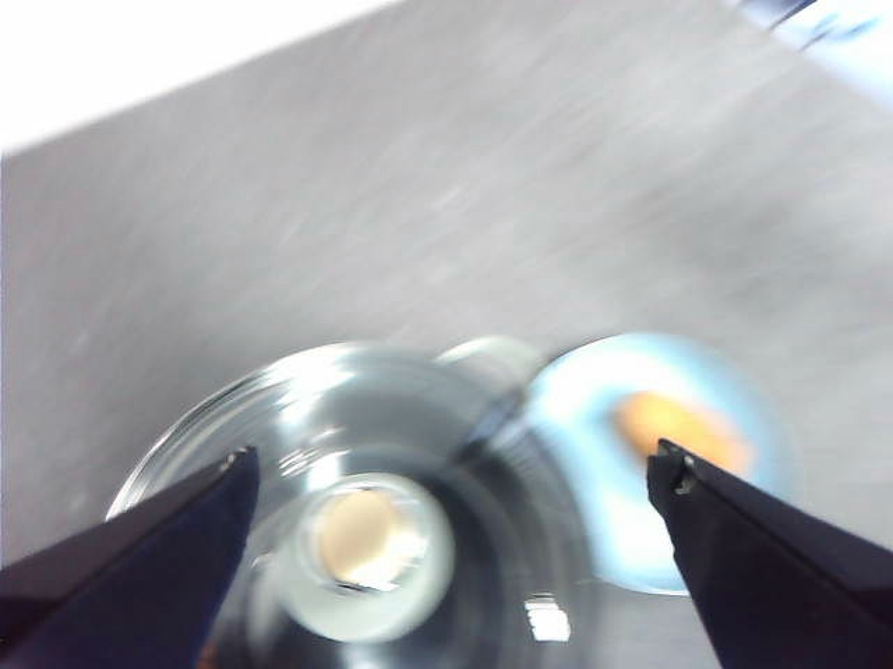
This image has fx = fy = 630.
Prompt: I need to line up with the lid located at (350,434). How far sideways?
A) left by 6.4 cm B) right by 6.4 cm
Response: A

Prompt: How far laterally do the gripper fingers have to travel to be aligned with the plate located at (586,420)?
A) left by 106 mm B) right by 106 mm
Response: B

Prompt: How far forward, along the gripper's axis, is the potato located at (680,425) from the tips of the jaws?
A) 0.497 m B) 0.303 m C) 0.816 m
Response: B

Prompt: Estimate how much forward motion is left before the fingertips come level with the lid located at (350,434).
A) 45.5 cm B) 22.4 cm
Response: B

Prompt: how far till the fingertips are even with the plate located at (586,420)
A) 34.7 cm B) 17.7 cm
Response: A

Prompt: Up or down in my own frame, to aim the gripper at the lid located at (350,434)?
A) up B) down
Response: B

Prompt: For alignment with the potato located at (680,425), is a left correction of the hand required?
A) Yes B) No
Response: B

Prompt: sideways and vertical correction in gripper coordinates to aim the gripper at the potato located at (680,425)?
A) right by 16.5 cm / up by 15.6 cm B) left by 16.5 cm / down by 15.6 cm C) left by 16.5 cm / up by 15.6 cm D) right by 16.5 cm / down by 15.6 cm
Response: D

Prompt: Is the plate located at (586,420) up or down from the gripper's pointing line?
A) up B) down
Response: B

